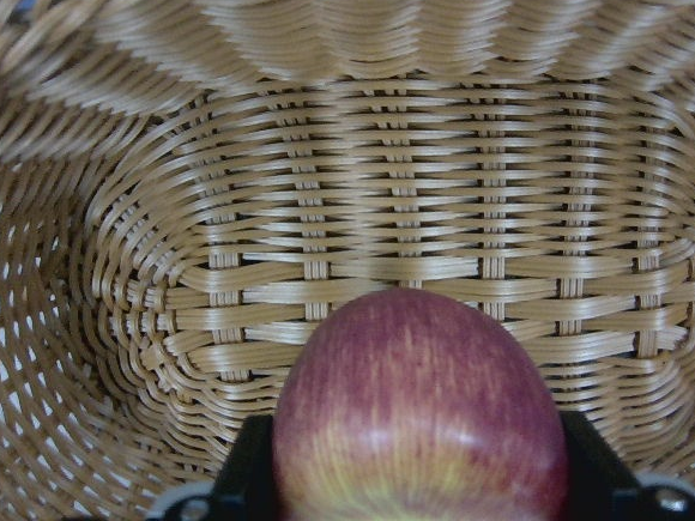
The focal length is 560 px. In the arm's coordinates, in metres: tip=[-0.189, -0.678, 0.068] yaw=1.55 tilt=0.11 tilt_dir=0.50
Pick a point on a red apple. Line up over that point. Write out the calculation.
Red apple: at (417, 413)
Spot straight below the gripper: (393, 353)
Offset right in the image: about -0.004 m
Offset up in the image: about 0.026 m, after correcting for the viewing angle (in raw pixels, the point is below the landing spot)
Image right, in the arm's axes = (cos(yaw), sin(yaw)) = (cos(1.55), sin(1.55)) = (0.021, 1.000)
Image up, in the arm's axes = (-sin(yaw), cos(yaw)) = (-1.000, 0.021)
Move = offset right * image right + offset up * image up = -0.004 * (0.021, 1.000) + 0.026 * (-1.000, 0.021) = (-0.026, -0.003) m
Goal = tip + move = (-0.189, -0.678) + (-0.026, -0.003) = (-0.215, -0.681) m
Length of the move = sqrt((-0.026)^2 + (-0.003)^2) = 0.026 m
Lined up before the move (within 0.02 m)? 0.026 >= 0.02, so no
